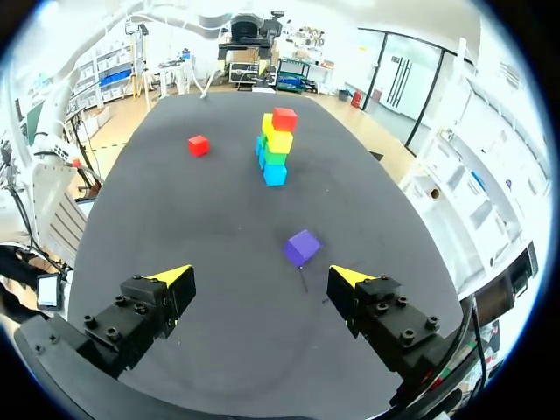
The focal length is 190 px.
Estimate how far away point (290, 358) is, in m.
0.144
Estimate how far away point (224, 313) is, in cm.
17.1
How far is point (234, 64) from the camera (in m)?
2.835
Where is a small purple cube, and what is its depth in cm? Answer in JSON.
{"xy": [302, 245], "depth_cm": 21.1}
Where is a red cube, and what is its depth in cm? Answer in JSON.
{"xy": [284, 118], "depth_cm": 25.4}
